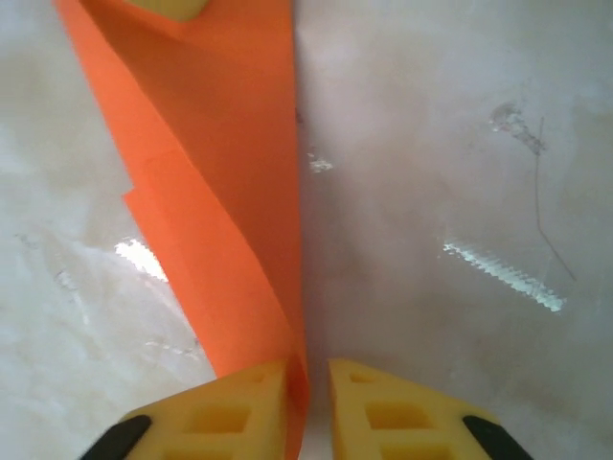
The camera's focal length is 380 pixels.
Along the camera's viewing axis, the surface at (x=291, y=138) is 9.2 cm out.
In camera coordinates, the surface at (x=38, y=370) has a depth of 11.5 cm.
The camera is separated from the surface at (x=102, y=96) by 10.0 cm.
